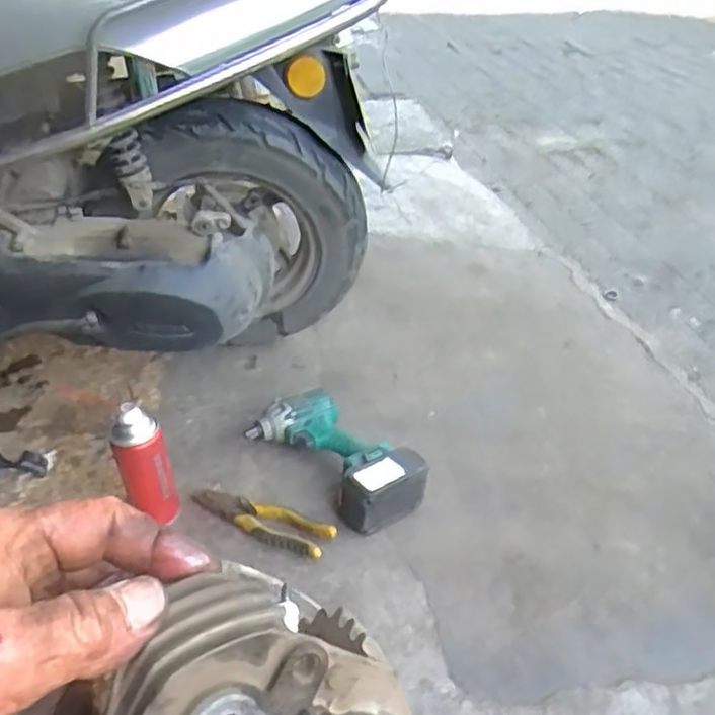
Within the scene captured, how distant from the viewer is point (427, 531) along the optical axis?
34.24 inches

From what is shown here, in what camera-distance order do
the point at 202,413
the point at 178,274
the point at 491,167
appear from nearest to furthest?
1. the point at 178,274
2. the point at 202,413
3. the point at 491,167

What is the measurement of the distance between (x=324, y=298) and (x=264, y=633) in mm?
898

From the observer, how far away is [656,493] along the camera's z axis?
1005 millimetres

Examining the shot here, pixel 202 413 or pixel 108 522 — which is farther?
pixel 202 413

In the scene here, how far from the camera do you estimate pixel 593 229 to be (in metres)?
1.794

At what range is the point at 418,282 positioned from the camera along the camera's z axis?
1386 mm

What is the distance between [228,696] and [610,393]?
1123mm

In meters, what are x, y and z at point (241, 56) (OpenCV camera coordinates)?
(-0.126, -0.328, 0.755)

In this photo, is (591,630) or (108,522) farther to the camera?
(591,630)

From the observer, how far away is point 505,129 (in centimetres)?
239.6

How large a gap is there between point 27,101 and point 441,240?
3.248ft

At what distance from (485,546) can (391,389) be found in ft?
1.046

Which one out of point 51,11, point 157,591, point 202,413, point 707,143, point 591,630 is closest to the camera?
point 157,591

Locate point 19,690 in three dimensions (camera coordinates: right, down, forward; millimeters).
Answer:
(-89, 88, 183)

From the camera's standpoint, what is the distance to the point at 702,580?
0.866m

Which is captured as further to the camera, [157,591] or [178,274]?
[178,274]

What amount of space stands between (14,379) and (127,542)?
0.973 metres

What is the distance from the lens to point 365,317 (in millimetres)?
1254

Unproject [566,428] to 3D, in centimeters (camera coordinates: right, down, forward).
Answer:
(33.3, 11.4, 110.5)

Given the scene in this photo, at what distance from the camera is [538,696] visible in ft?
2.312

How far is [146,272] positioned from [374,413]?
15.41 inches

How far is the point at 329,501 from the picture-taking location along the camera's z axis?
88.8 centimetres
